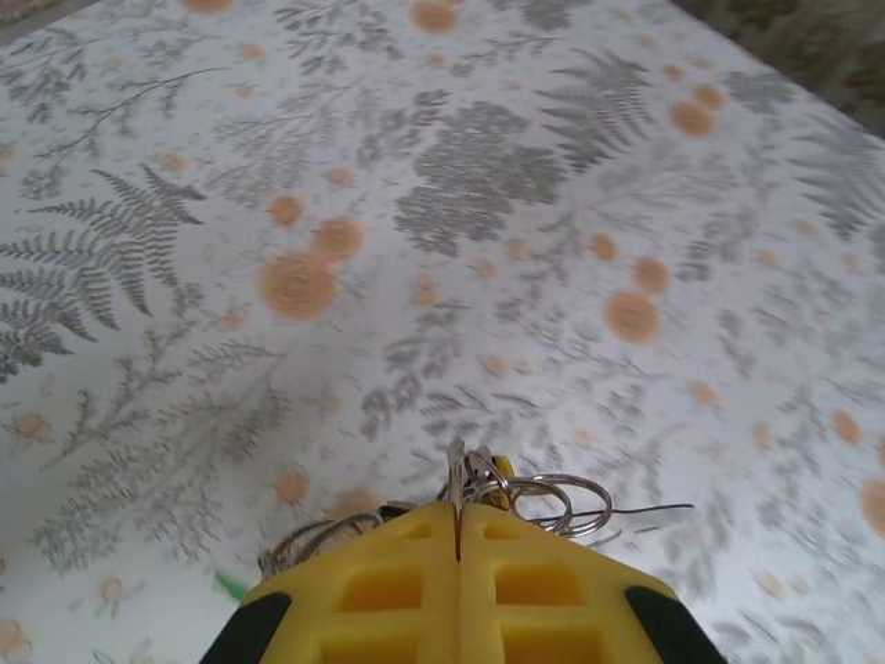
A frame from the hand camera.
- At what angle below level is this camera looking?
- 63°
